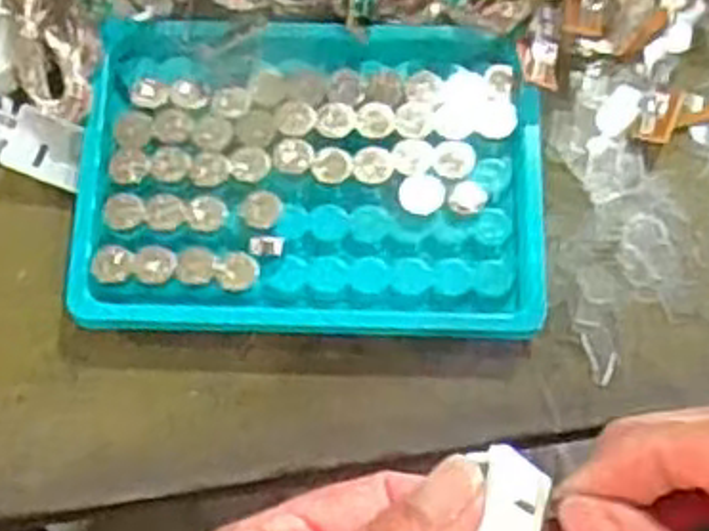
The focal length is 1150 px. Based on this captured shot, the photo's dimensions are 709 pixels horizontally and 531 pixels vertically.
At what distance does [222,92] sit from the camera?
33.2 centimetres

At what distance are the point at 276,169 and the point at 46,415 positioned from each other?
9.3cm

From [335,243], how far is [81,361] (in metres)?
0.078

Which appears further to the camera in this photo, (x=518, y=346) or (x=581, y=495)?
(x=518, y=346)

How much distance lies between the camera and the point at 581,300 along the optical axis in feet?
1.068

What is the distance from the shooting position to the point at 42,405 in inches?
12.22

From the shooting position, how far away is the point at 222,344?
321 mm

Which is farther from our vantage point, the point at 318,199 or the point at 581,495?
the point at 318,199

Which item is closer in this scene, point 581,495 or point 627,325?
point 581,495

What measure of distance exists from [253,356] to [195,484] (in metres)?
0.038

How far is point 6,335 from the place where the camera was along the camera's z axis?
0.316 metres

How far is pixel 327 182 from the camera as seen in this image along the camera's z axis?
1.066ft

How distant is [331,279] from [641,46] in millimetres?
120

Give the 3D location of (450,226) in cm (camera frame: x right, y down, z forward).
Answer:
(2.7, -1.1, 32.4)

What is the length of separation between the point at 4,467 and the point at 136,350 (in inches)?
1.86

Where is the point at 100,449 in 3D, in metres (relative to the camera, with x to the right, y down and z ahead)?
(-0.069, 0.050, 0.309)

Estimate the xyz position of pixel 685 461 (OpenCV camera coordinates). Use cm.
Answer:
(6.8, 4.1, 24.0)

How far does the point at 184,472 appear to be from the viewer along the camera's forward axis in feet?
1.016

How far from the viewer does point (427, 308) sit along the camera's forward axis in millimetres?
320

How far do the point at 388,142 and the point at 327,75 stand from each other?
0.091 feet

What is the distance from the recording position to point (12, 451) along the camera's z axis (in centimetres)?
30.5
